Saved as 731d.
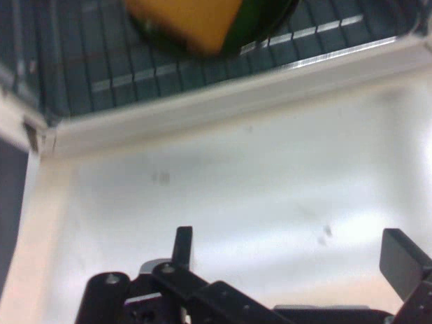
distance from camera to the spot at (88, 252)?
Approximately 43.4 cm.
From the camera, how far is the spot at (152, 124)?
Approximately 45.6 cm.
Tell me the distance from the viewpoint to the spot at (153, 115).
Approximately 45.1 cm.
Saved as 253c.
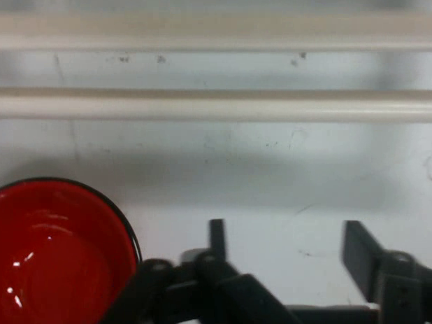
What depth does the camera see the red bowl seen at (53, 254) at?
Approximately 38.6 cm.
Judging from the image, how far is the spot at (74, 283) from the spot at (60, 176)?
Approximately 9.9 cm.
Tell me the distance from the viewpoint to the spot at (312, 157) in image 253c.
Approximately 39.5 cm.
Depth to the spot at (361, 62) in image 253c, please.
Approximately 39.6 cm.
